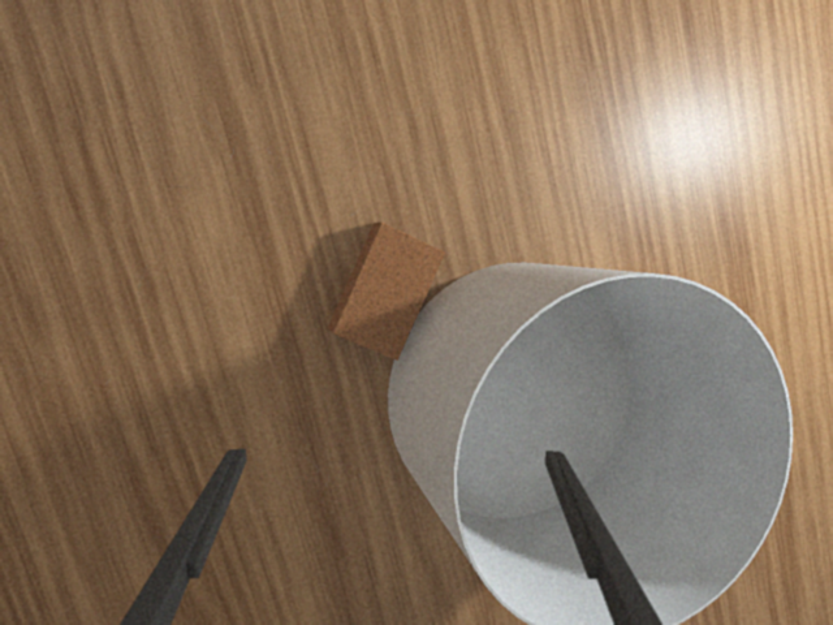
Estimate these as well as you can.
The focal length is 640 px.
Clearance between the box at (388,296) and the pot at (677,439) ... 4 millimeters
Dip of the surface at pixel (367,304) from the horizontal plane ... 0°
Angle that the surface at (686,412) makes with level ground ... 90°
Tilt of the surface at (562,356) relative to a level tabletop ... 0°
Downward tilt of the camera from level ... 74°
